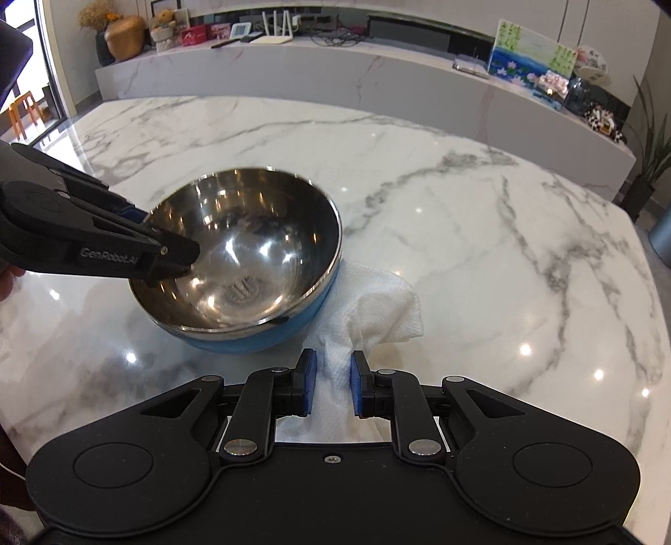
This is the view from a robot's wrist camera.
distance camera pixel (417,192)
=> Depth: 30.8 cm.
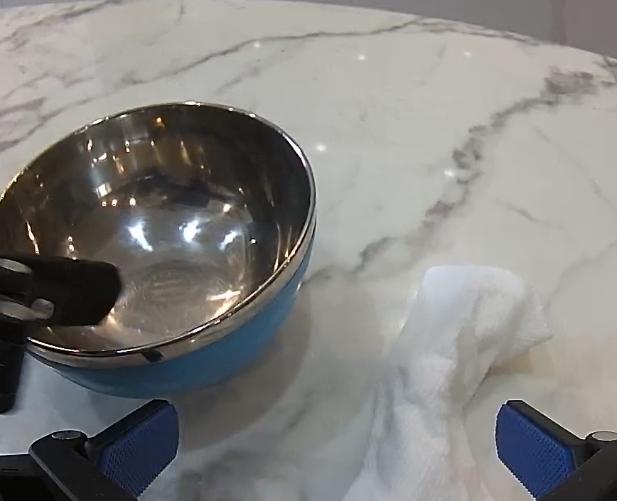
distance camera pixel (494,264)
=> Depth: 25.2 cm.
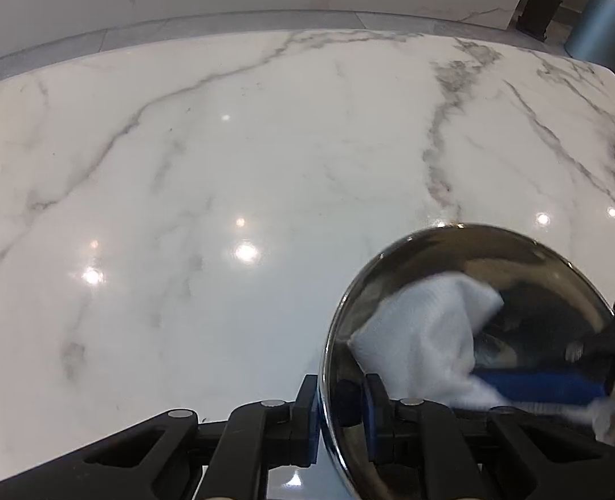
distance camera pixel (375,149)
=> Depth: 27.6 cm.
